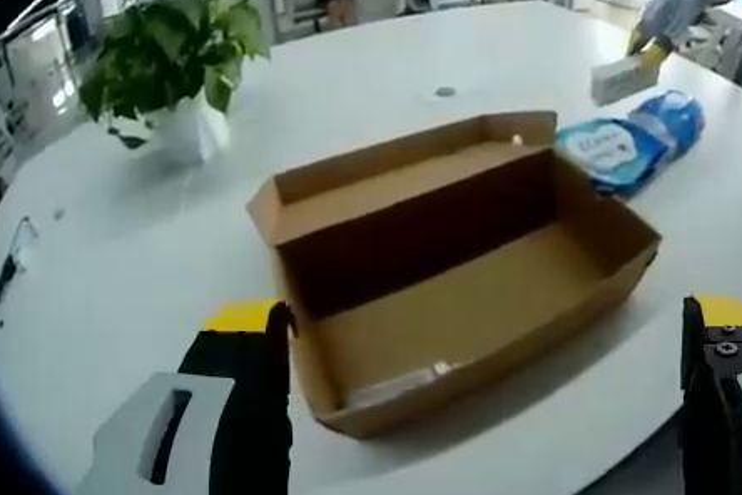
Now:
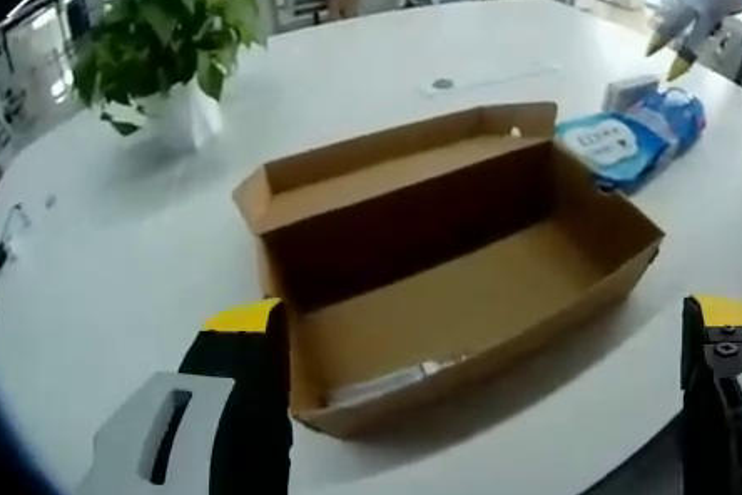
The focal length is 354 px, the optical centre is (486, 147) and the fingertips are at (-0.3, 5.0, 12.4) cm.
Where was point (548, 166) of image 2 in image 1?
[550, 173]
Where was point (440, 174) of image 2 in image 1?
[447, 184]
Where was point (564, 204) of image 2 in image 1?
[565, 210]
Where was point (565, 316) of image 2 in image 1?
[569, 318]
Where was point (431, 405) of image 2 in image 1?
[443, 404]
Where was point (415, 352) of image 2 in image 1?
[427, 354]
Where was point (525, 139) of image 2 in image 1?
[527, 147]
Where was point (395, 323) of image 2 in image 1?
[406, 327]
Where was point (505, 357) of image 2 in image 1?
[513, 357]
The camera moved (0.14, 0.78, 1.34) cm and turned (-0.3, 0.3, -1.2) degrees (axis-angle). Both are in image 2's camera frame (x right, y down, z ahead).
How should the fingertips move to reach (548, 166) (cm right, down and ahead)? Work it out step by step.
In image 1: (550, 173)
Lens distortion: small
With the camera's turn undone = (550, 173) rotated by (0.3, -0.3, 1.2) degrees = (548, 172)
Shift in y = 172 − 166 = 6 px, too small to triangulate
Depth by eye ≈ 36.0 cm
Right of the camera ≈ 6.5 cm
Down from the camera ≈ 1.9 cm
Offset = (right, down, depth) − fingertips = (6.5, 1.9, 36.0) − (-0.3, 5.0, 12.4) = (6.8, -3.1, 23.6) cm
Between the fingers? no
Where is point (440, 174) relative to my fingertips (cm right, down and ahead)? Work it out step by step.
In image 1: (447, 184)
Lens distortion: small
With the camera's turn undone = (447, 184) rotated by (0.3, -0.3, 1.2) degrees = (444, 181)
Shift in y = 181 − 174 = 7 px, too small to triangulate
Depth by eye ≈ 30.4 cm
Right of the camera = (x − centre x) × depth ÷ focal length = (440 − 486) × 30.4 ÷ 354 = -4.0 cm
Down from the camera = (y − centre y) × depth ÷ focal length = (174 − 147) × 30.4 ÷ 354 = 2.3 cm
Offset = (right, down, depth) − fingertips = (-4.0, 2.3, 30.4) − (-0.3, 5.0, 12.4) = (-3.7, -2.7, 18.0) cm
Between the fingers? no
